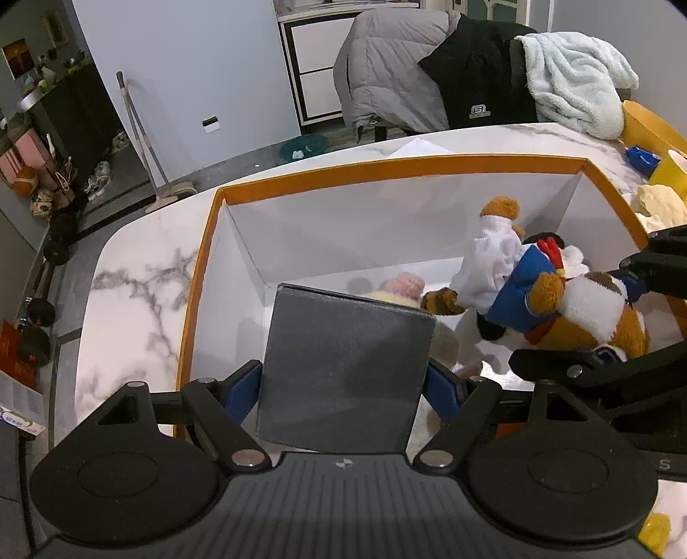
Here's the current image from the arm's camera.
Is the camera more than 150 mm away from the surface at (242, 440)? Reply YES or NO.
NO

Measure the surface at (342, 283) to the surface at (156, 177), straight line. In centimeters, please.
166 cm

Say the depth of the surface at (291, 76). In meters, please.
1.42 m

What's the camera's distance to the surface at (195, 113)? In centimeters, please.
136 cm

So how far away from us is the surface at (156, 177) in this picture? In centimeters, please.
146 cm

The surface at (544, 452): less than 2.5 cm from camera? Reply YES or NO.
NO

